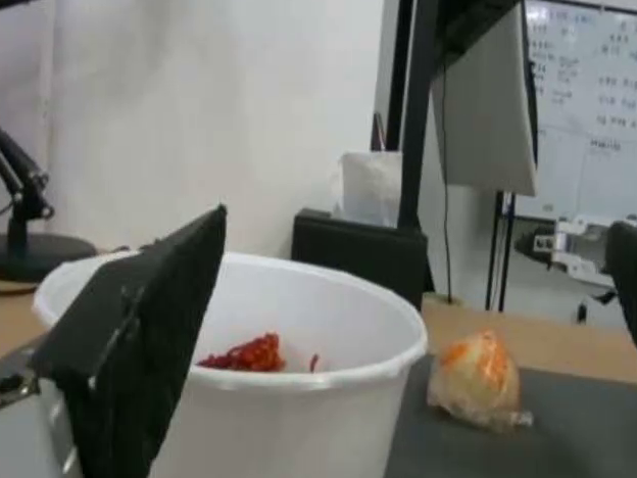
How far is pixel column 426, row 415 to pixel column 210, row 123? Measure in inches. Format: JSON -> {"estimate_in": 22.6}
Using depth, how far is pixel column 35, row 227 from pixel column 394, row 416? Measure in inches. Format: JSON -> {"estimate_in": 31.3}
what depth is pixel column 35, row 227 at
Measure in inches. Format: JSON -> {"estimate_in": 34.8}
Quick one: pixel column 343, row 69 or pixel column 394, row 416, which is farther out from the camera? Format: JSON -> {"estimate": "pixel column 343, row 69"}
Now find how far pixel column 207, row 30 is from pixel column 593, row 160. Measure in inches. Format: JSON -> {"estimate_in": 102.9}
